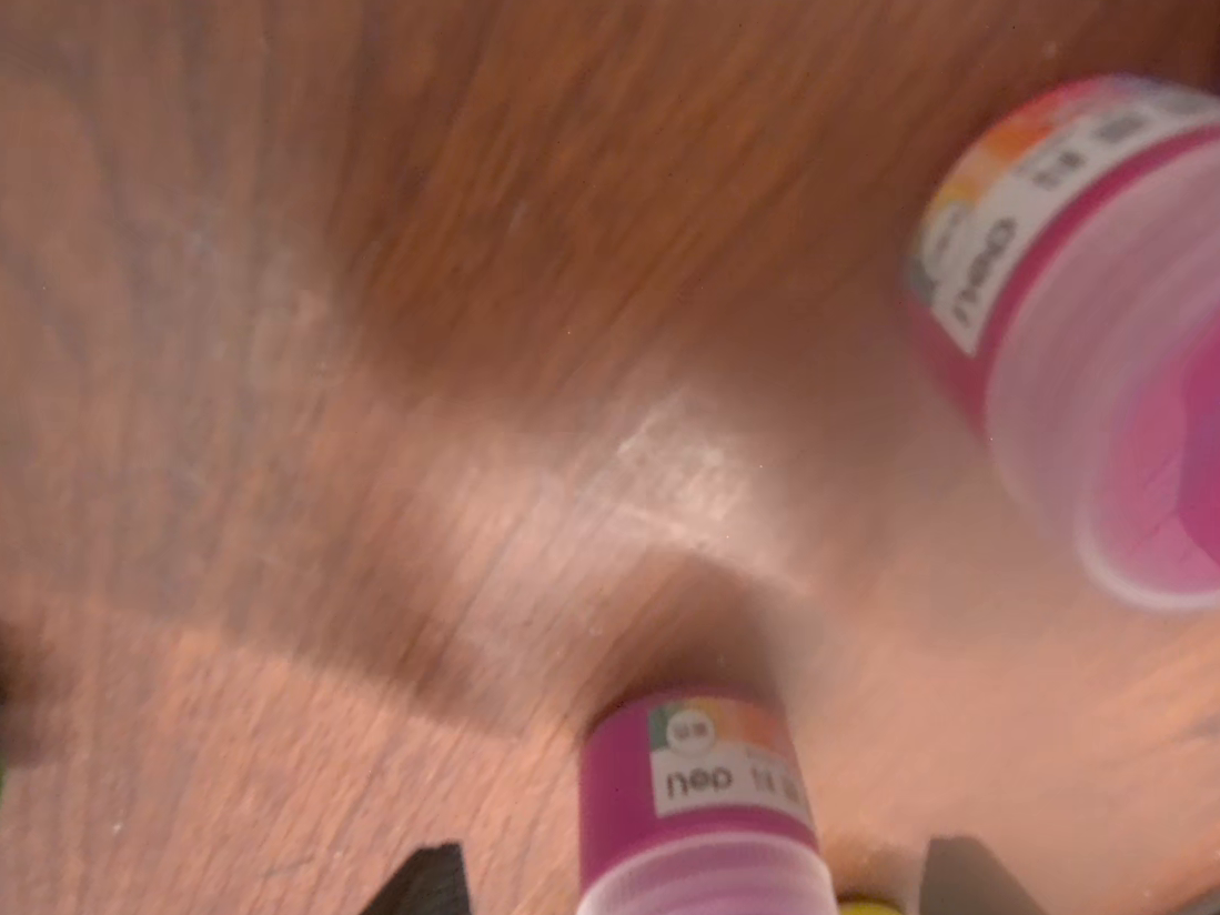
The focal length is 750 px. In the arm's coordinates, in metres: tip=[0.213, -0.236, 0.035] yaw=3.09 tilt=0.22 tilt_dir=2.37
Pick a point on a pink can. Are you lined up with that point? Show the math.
Pink can: pixel (688, 794)
Spot straight below the gripper: (702, 864)
Offset right in the picture ≈ 0.000 m
Offset up in the picture ≈ 0.005 m
Picture right, in the arm's axes = (cos(yaw), sin(yaw)) = (cos(3.09), sin(3.09)) = (-0.999, 0.052)
Picture up, in the arm's axes = (-sin(yaw), cos(yaw)) = (-0.052, -0.999)
Move = offset right × picture right + offset up × picture up = 0.000 × (-0.999, 0.052) + 0.005 × (-0.052, -0.999) = (0.000, -0.005) m
New position = tip + move = (0.213, -0.236) + (0.000, -0.005) = (0.213, -0.241) m
Length of the move = √(0.000² + (-0.005)²) = 0.005 m
Lined up (within 0.02 m)? 0.005 < 0.02, so yes
